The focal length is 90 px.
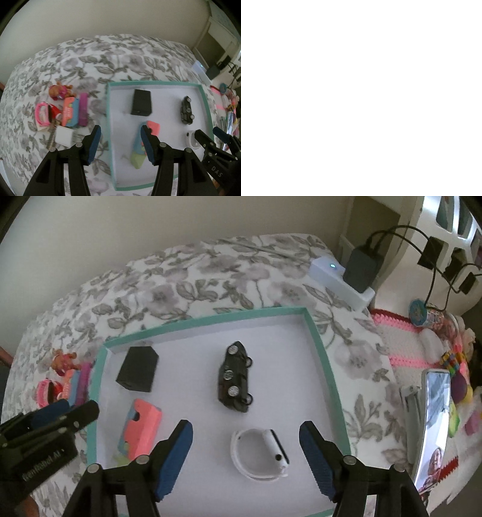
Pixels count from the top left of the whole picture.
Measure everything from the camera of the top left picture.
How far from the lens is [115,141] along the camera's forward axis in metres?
0.182

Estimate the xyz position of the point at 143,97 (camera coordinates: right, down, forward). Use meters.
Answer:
(0.048, -0.014, 0.190)

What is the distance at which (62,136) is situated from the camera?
159mm

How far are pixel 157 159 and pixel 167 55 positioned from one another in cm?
35.6

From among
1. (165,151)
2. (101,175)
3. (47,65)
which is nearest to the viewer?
(165,151)

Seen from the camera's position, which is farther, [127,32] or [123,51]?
[127,32]

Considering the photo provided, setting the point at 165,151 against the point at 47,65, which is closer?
the point at 165,151

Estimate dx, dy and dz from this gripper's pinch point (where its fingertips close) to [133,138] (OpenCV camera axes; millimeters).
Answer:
(28, 39, 54)

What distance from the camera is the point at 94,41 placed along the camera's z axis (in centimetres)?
30.9

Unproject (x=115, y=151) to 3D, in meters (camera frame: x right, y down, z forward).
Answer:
(-0.010, 0.100, 0.174)

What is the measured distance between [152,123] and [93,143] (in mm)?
131

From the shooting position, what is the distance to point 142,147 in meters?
0.160

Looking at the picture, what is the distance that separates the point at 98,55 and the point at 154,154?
11.21 inches

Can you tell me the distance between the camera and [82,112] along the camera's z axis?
0.197 meters

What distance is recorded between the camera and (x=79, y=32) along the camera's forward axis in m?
0.321

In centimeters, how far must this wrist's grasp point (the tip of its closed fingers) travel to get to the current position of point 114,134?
6.6

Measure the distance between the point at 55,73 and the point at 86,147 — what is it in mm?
285

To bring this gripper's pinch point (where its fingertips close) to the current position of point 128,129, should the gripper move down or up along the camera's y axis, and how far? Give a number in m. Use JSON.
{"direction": "down", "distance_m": 0.021}

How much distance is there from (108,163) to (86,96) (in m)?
0.161

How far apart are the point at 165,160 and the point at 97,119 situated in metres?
0.171

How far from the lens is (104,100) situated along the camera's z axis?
218 mm

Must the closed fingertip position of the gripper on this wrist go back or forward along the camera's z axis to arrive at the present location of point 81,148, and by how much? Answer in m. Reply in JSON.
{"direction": "back", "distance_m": 0.061}

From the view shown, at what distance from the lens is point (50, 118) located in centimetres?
17.0

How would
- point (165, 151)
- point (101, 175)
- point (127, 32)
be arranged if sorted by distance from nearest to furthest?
point (165, 151)
point (101, 175)
point (127, 32)

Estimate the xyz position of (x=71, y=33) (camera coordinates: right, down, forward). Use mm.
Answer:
(-243, -351, 316)

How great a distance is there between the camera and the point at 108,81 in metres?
0.236

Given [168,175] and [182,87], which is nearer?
[168,175]
